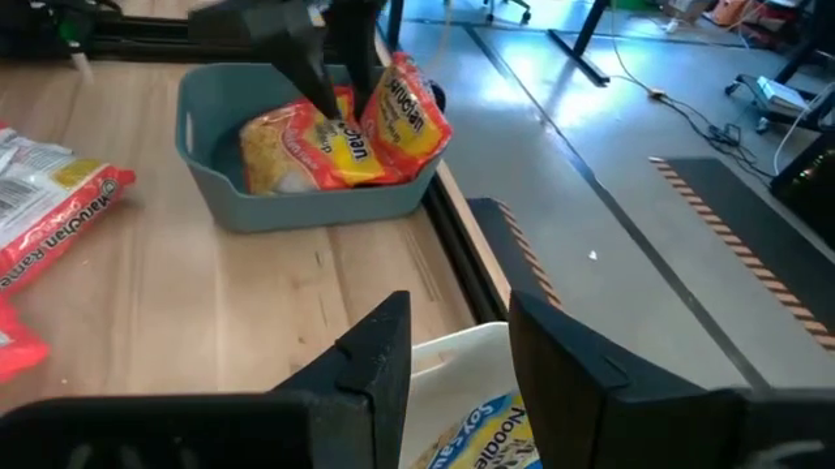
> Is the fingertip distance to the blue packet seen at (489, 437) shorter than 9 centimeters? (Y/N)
N
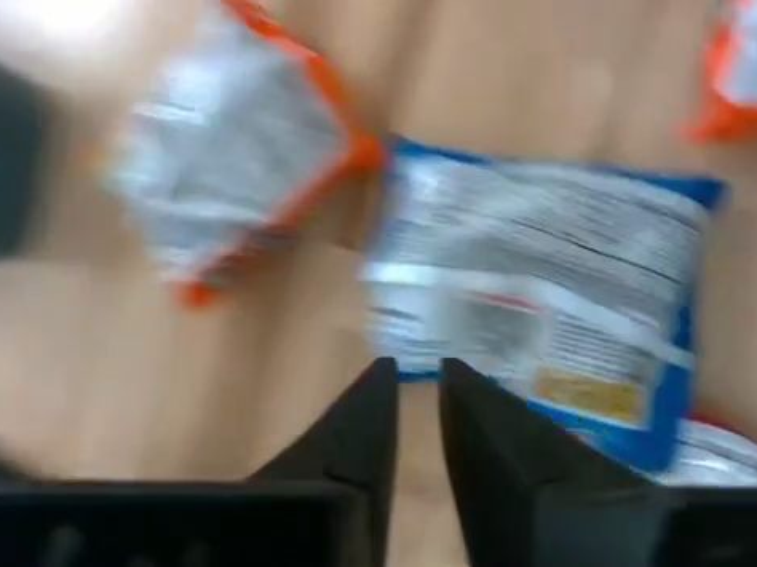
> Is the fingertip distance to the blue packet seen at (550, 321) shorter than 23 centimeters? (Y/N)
Y
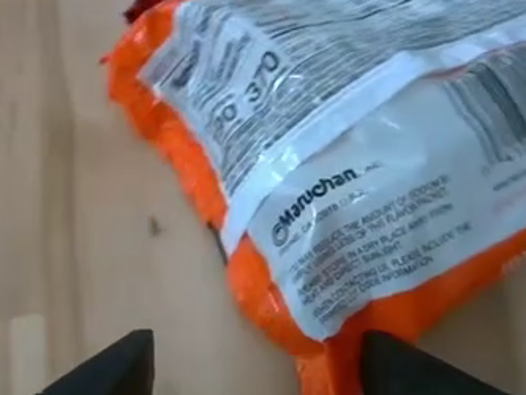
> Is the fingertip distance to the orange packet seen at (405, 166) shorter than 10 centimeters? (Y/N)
Y
